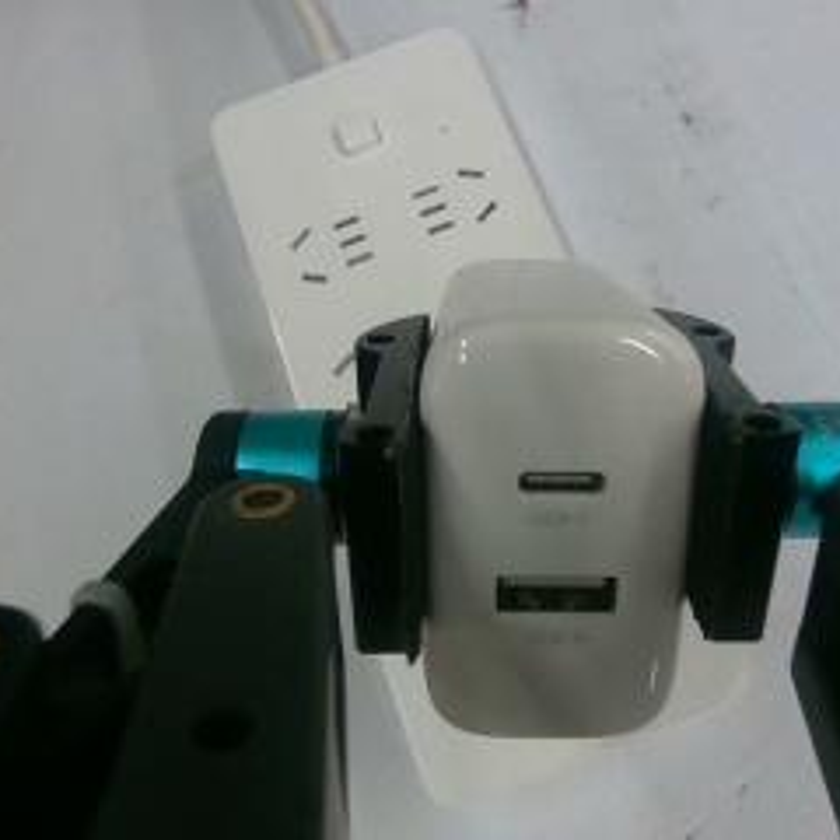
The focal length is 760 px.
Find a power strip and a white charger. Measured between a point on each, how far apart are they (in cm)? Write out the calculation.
Power strip: pixel (386, 197), depth: about 22.3 cm
White charger: pixel (561, 390), depth: about 9.0 cm
Difference in the image plane: about 7.2 cm
Depth difference = 22.3 - 9.0 = 13.3 cm
Straight-line distance = sqrt(difference in the image plane^2 + depth difference^2) = sqrt(7.2^2 + 13.3^2) = 15.1 cm
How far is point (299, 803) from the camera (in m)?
0.046
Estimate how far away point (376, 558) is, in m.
0.089
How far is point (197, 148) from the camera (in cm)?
26.7
